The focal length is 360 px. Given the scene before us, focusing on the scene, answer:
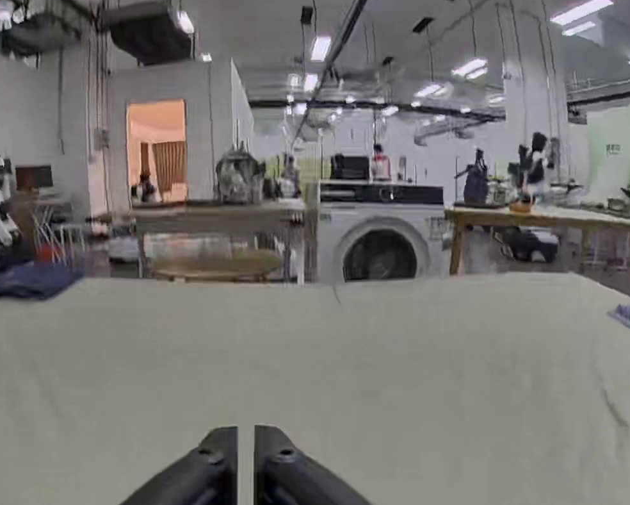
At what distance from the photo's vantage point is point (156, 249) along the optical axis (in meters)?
2.065

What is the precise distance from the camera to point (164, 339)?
624mm

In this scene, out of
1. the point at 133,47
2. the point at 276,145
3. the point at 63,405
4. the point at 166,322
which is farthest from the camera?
the point at 276,145

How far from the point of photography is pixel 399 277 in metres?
1.767

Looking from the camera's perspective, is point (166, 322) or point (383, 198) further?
point (383, 198)

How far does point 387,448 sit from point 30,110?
661.9 cm

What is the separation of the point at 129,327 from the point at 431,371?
58.0cm

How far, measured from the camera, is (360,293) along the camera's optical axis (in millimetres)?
977

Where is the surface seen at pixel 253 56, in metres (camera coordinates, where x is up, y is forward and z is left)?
(4.924, 8.222, 1.334)

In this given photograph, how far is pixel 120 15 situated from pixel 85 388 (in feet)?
19.126

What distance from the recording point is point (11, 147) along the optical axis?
157.30 inches

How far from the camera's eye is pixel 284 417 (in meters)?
0.436

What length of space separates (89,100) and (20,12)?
202.2cm

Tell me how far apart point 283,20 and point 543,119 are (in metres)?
6.292

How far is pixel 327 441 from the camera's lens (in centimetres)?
39.7

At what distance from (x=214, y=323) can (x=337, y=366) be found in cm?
28.6

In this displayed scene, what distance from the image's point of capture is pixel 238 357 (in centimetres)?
58.9

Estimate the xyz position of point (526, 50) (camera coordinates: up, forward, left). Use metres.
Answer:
(3.805, 5.705, -4.242)

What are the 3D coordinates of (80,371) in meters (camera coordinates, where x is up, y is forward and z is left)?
(-0.188, 0.467, 0.361)

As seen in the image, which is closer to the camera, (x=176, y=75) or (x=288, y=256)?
(x=288, y=256)

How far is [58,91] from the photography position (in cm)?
484.0

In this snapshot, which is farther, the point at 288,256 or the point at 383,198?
the point at 288,256

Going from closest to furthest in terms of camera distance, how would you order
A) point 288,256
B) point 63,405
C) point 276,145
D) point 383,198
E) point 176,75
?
point 63,405, point 383,198, point 288,256, point 176,75, point 276,145
